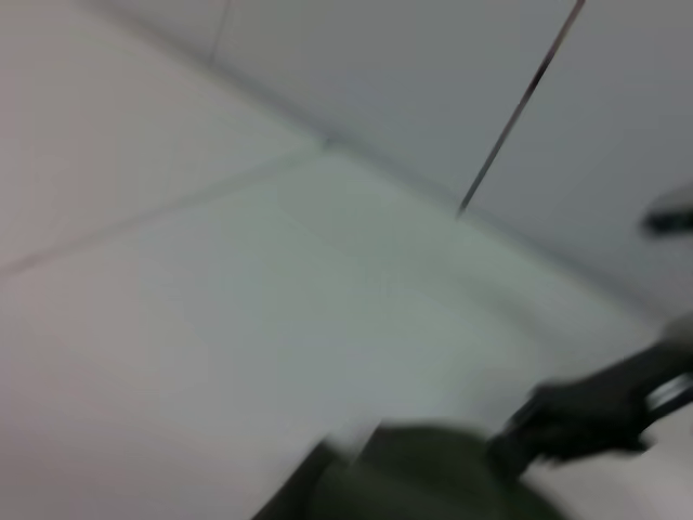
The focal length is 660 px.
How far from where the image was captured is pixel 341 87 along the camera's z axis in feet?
2.491

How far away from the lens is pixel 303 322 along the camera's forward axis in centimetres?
48.1

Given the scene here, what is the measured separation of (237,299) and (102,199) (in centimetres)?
14.0

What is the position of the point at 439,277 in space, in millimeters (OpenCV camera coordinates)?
(94, 13, 620)

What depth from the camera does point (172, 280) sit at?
1.521 ft

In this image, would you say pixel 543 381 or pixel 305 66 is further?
pixel 305 66

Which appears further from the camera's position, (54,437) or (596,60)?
(596,60)

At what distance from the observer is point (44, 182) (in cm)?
50.2

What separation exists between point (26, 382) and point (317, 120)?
20.37 inches

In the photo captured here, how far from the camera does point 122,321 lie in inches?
16.18

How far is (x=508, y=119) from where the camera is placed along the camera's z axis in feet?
2.286

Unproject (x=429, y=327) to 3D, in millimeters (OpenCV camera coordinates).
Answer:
(74, 52, 540)

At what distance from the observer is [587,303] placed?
0.701 m

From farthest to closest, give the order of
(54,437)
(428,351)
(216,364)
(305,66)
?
(305,66) > (428,351) > (216,364) > (54,437)

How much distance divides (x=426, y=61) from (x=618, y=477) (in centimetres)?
45.1

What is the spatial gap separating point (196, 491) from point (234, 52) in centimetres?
59.7

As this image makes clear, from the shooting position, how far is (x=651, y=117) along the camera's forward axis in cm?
64.4

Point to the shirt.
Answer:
(432,483)
